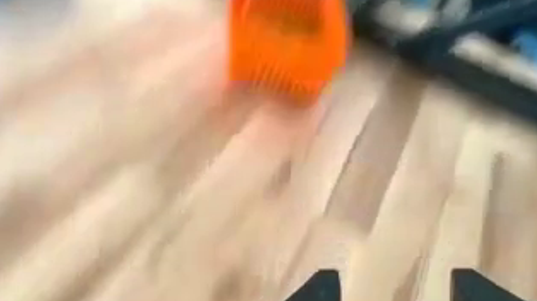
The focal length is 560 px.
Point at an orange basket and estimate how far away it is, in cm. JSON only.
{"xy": [301, 19], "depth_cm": 59.5}
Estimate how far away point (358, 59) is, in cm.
63.9
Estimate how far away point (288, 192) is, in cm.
43.2
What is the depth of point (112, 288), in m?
0.320
